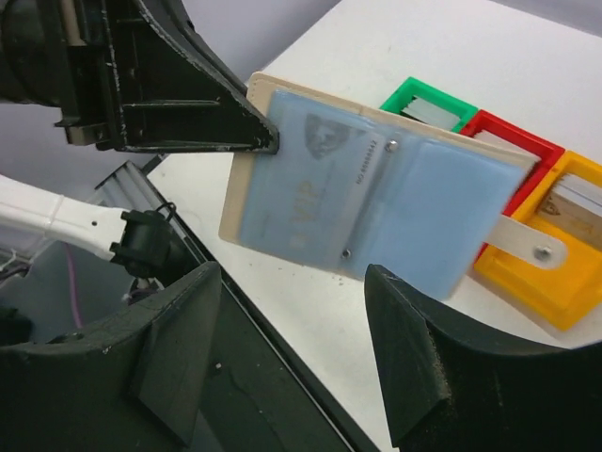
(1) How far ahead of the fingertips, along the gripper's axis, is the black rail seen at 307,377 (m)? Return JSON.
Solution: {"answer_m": 0.085}
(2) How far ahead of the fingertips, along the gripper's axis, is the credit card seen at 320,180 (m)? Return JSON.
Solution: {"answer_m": 0.066}
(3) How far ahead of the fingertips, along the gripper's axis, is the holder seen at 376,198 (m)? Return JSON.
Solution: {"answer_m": 0.059}
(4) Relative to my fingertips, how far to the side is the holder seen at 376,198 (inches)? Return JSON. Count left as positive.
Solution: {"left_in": -1.8}
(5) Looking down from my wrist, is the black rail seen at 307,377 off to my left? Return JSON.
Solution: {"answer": false}
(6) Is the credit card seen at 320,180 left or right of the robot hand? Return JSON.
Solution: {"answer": "right"}
